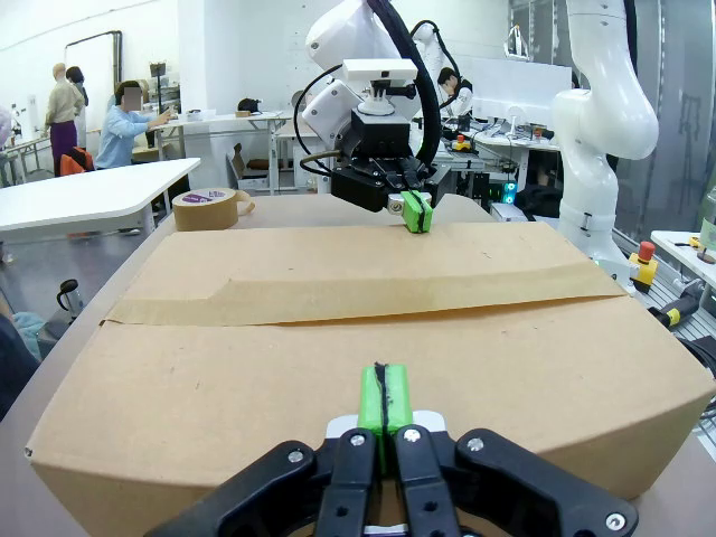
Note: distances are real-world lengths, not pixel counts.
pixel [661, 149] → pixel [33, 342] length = 4.23 meters
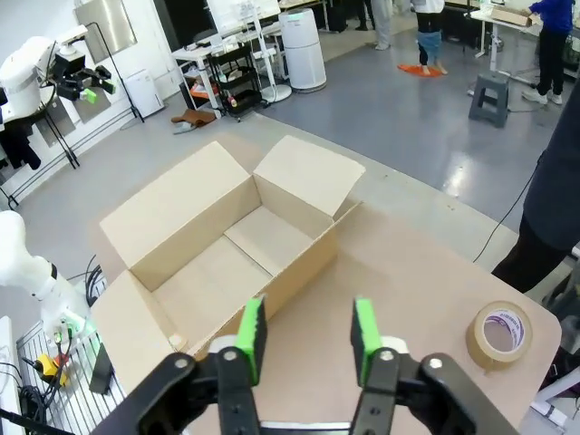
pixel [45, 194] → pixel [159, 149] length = 1.57 meters
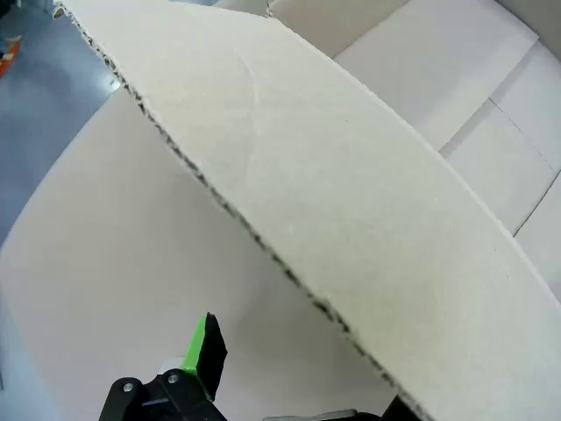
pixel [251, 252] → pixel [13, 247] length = 0.34 meters
